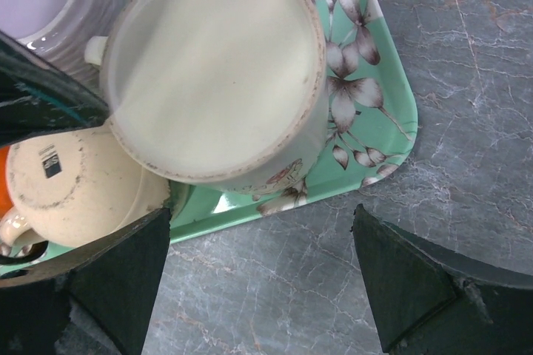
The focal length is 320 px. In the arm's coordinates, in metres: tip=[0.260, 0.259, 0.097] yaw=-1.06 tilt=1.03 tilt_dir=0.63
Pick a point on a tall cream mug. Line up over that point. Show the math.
Tall cream mug: at (212, 66)
Spot straight below the gripper: (286, 217)
Gap right in the image ≈ -0.015 m
Gap up in the image ≈ 0.061 m
Image right, in the arm's axes = (cos(yaw), sin(yaw)) = (cos(-1.06), sin(-1.06)) = (0.489, -0.872)
Image up, in the arm's axes = (-sin(yaw), cos(yaw)) = (0.872, 0.489)
Move = gap right × image right + gap up × image up = -0.015 × (0.489, -0.872) + 0.061 × (0.872, 0.489) = (0.046, 0.043) m
Target = tip + move = (0.260, 0.259) + (0.046, 0.043) = (0.306, 0.302) m
Distance to move = √(0.046² + 0.043²) = 0.063 m
Lined up to begin with (within 0.02 m)? 0.063 ≥ 0.02, so no
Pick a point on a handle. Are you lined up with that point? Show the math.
Handle: at (96, 44)
Spot straight below the gripper: (286, 217)
Gap right in the image ≈ -0.094 m
Gap up in the image ≈ 0.095 m
Image right, in the arm's axes = (cos(yaw), sin(yaw)) = (cos(-1.06), sin(-1.06)) = (0.489, -0.872)
Image up, in the arm's axes = (-sin(yaw), cos(yaw)) = (0.872, 0.489)
Move = gap right × image right + gap up × image up = -0.094 × (0.489, -0.872) + 0.095 × (0.872, 0.489) = (0.037, 0.128) m
Target = tip + move = (0.260, 0.259) + (0.037, 0.128) = (0.297, 0.387) m
Distance to move = √(0.037² + 0.128²) = 0.133 m
Lined up (within 0.02 m)? 0.133 ≥ 0.02, so no
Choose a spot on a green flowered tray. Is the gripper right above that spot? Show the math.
Green flowered tray: at (373, 117)
Spot straight below the gripper: (286, 217)
Gap right in the image ≈ 0.064 m
Gap up in the image ≈ 0.069 m
Image right, in the arm's axes = (cos(yaw), sin(yaw)) = (cos(-1.06), sin(-1.06)) = (0.489, -0.872)
Image up, in the arm's axes = (-sin(yaw), cos(yaw)) = (0.872, 0.489)
Move = gap right × image right + gap up × image up = 0.064 × (0.489, -0.872) + 0.069 × (0.872, 0.489) = (0.091, -0.022) m
Target = tip + move = (0.260, 0.259) + (0.091, -0.022) = (0.351, 0.237) m
Distance to move = √(0.091² + (-0.022)²) = 0.094 m
Lined up (within 0.02 m)? 0.094 ≥ 0.02, so no
